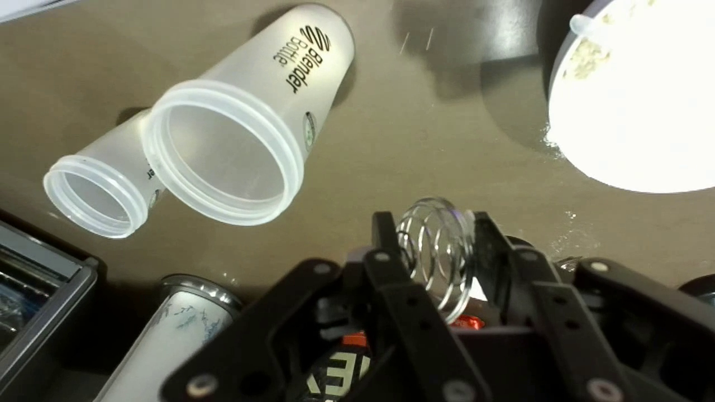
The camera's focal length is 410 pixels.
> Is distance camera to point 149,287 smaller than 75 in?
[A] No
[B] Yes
[B]
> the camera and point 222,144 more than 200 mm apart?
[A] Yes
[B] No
[A]
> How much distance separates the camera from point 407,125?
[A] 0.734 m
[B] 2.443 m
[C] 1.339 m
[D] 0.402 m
[D]
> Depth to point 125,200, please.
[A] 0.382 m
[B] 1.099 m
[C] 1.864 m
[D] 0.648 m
[A]
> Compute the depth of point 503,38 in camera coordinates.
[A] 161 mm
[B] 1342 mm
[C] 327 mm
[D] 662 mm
[C]
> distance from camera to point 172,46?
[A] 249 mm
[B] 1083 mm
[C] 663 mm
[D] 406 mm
[D]
